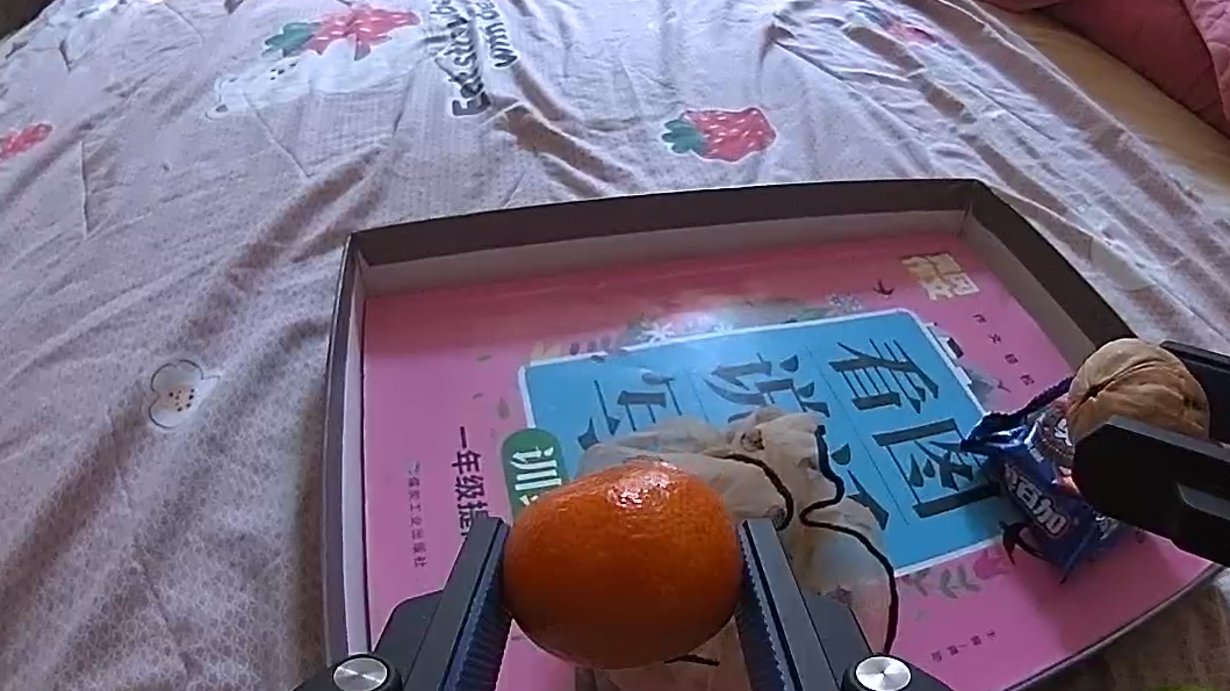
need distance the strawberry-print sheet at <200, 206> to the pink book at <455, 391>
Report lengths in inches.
approx. 8 in
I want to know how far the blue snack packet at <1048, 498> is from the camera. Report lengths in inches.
approx. 8 in
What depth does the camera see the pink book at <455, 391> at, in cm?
approx. 25 cm
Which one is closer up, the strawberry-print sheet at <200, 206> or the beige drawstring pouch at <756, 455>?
the beige drawstring pouch
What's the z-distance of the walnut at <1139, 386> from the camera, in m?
approx. 0.11 m
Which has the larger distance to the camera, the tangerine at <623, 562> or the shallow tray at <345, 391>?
the shallow tray
